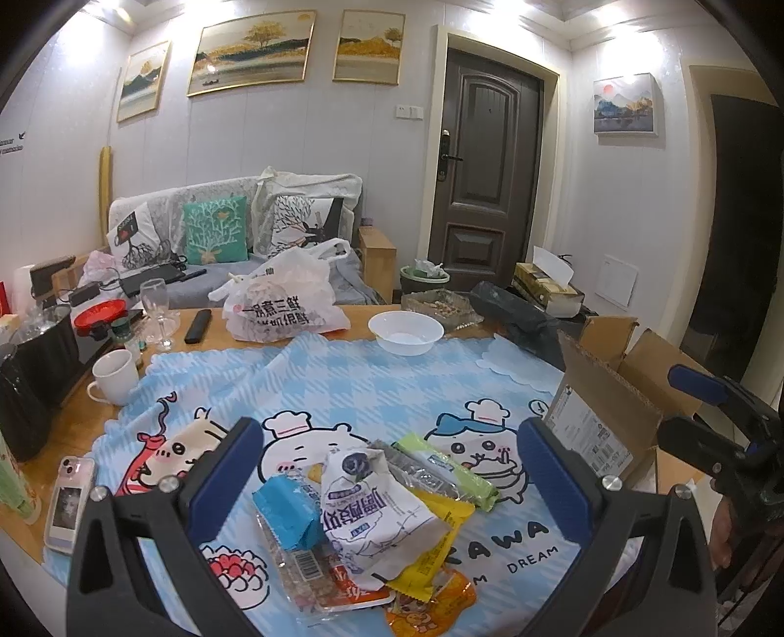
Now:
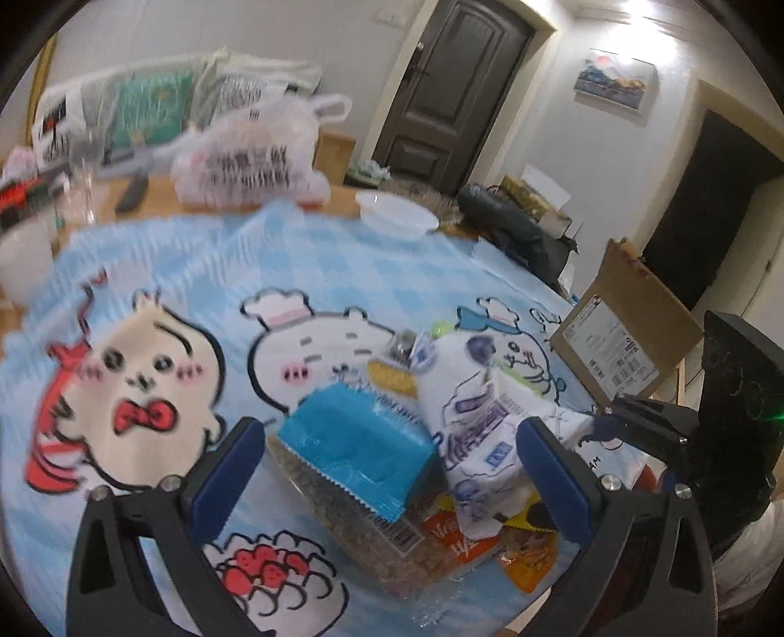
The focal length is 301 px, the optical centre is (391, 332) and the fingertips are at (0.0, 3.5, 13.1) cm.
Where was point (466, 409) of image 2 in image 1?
[333, 497]
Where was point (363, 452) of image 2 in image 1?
[284, 513]
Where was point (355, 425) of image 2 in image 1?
[284, 498]
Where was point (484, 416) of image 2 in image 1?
[356, 504]
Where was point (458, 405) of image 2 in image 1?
[329, 495]
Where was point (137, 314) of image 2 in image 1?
[195, 424]
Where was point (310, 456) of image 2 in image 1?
[263, 512]
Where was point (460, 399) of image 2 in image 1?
[331, 491]
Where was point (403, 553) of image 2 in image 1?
[305, 579]
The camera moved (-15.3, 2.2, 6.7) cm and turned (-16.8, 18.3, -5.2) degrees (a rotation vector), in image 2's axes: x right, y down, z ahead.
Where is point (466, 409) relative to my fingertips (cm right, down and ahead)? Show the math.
In image 1: (333, 497)
Lens distortion: large, but it mostly cancels out here
Without the rotation = (333, 497) rotated by (16.8, -18.3, 5.2) degrees = (224, 398)
Parallax in x = 224 − 466 = -242 px
Pixels from centre = 224 − 391 = -167 px
Depth = (focal length × move right − pixels from centre × move ahead) ÷ parallax = (301 × (-15.3) − (-167) × 6.7) ÷ (-242) = (-4605.3 − (-1118.9)) ÷ (-242) = -3486.4 ÷ (-242) = 14.4 cm
Right of the camera ≈ 3.8 cm
Down from the camera ≈ 3.9 cm
From the fingertips = (right, down, depth) − fingertips = (3.8, 3.9, 14.4) − (0.0, 3.5, 13.1) = (3.8, 0.4, 1.3) cm
Between the fingers? maybe
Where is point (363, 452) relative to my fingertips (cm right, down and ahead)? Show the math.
In image 1: (284, 513)
Lens distortion: too large to triangulate
Depth by eye ≈ 13.3 cm
Right of the camera ≈ -1.3 cm
Down from the camera ≈ 5.7 cm
From the fingertips = (right, down, depth) − fingertips = (-1.3, 5.7, 13.3) − (0.0, 3.5, 13.1) = (-1.3, 2.2, 0.2) cm
Between the fingers? no
